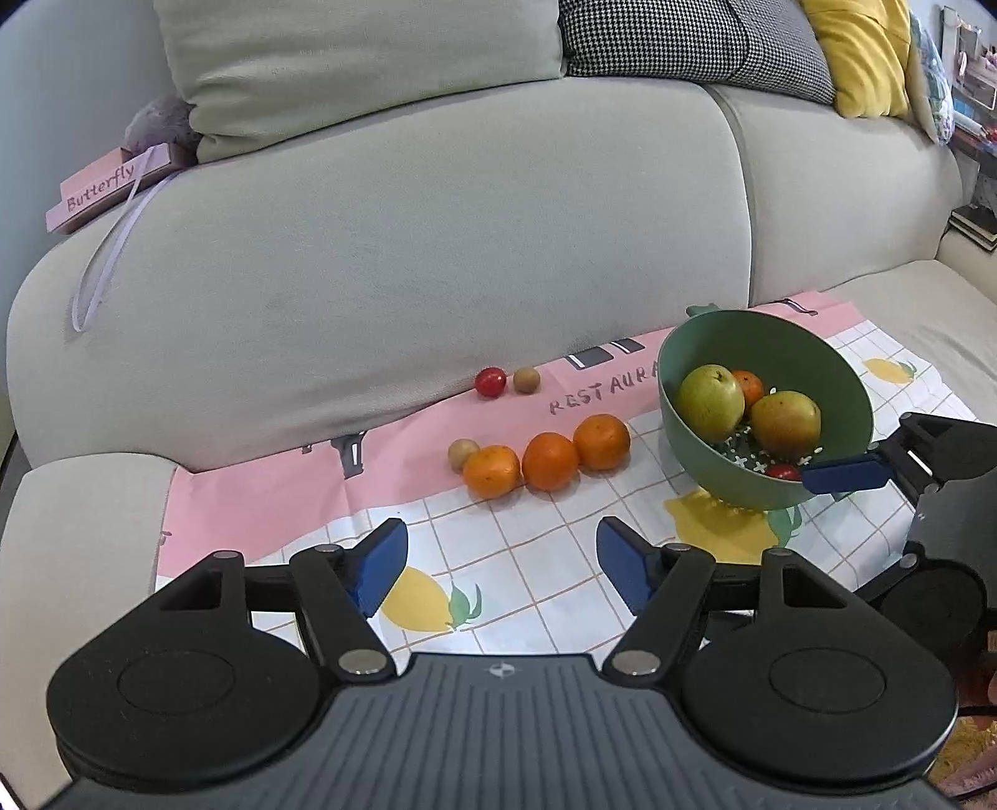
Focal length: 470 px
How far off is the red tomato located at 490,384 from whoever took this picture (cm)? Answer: It's roughly 46.2 cm from the lens.
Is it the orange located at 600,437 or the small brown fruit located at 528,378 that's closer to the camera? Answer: The orange is closer.
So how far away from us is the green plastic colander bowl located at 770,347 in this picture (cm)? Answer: Its depth is about 39.5 cm.
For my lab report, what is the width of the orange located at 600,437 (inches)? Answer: Close to 1.8 in.
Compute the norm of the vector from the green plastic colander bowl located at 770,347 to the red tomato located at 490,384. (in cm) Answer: It's about 28.2 cm.
